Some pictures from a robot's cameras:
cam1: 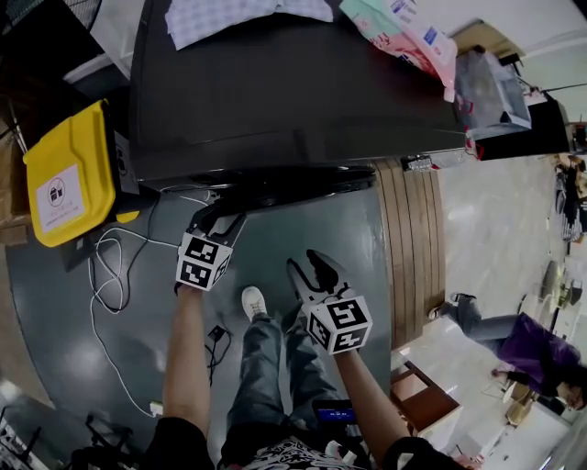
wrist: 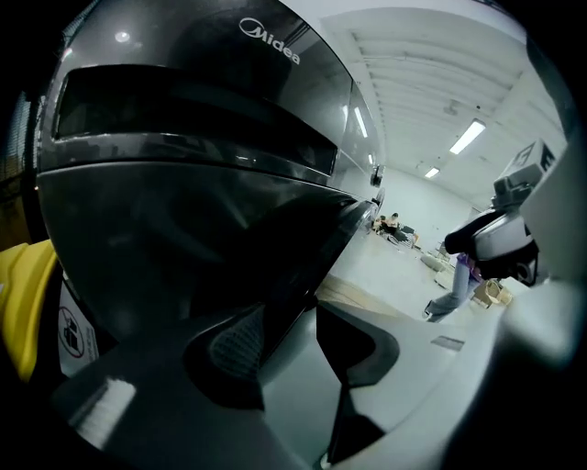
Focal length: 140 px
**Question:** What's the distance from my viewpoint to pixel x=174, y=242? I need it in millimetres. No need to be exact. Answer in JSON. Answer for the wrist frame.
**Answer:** {"value_mm": 64}

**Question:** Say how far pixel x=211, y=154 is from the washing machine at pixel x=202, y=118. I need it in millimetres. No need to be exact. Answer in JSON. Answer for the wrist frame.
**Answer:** {"value_mm": 19}

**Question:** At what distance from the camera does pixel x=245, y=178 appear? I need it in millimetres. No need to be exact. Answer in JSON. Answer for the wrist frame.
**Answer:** {"value_mm": 83}

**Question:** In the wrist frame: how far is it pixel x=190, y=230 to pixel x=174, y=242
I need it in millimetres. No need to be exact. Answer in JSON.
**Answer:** {"value_mm": 12}

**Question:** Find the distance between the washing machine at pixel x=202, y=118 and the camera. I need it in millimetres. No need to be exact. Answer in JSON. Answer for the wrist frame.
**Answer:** {"value_mm": 47}

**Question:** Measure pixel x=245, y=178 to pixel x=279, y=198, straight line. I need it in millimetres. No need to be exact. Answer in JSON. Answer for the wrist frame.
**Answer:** {"value_mm": 30}

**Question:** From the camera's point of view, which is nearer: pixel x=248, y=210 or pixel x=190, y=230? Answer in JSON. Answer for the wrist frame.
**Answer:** {"value": "pixel x=190, y=230"}

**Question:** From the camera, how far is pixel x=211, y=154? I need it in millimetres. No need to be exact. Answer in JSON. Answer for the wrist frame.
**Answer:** {"value_mm": 58}

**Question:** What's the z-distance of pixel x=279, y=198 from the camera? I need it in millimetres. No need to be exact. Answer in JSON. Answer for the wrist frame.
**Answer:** {"value_mm": 105}

